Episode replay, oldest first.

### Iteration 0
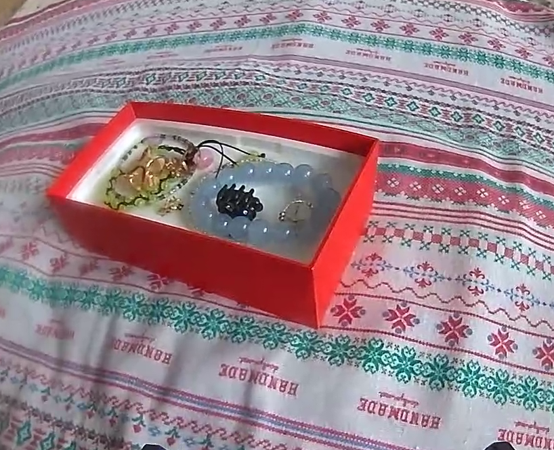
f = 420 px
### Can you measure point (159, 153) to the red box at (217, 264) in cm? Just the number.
10

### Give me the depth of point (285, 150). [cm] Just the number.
24

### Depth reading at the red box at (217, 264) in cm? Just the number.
20

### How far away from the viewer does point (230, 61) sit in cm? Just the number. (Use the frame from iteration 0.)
38

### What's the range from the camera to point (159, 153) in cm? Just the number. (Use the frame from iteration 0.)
26


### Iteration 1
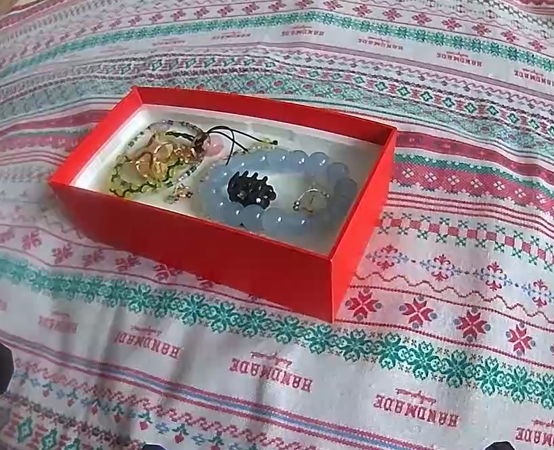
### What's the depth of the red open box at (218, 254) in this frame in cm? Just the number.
20

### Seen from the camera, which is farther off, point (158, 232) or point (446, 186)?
point (446, 186)


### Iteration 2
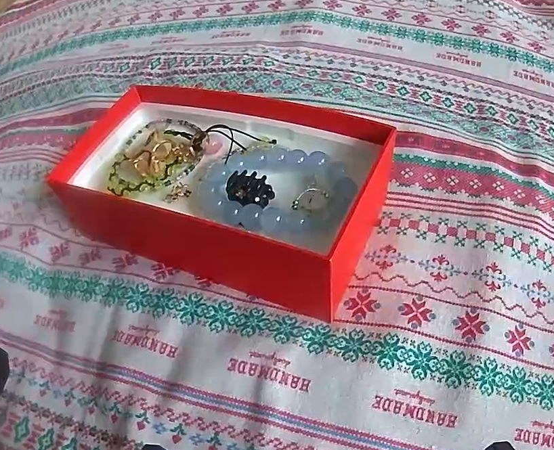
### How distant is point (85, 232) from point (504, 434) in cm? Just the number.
27

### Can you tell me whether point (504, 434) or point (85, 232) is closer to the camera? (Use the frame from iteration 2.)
point (504, 434)

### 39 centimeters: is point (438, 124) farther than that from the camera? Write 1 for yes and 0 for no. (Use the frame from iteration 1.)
0

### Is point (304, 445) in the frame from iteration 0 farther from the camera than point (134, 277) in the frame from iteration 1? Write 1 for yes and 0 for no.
0

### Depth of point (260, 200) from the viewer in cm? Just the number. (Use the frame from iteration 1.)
20

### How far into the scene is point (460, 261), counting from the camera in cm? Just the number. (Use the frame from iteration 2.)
21

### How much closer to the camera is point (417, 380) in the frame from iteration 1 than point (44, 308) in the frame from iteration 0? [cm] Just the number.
7

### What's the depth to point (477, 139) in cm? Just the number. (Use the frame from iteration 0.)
28

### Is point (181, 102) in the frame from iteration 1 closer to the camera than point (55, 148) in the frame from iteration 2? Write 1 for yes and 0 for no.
1

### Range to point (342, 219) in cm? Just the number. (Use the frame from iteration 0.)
19

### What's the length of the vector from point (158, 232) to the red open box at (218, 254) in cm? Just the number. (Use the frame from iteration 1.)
4

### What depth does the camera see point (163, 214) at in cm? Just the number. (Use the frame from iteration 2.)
19

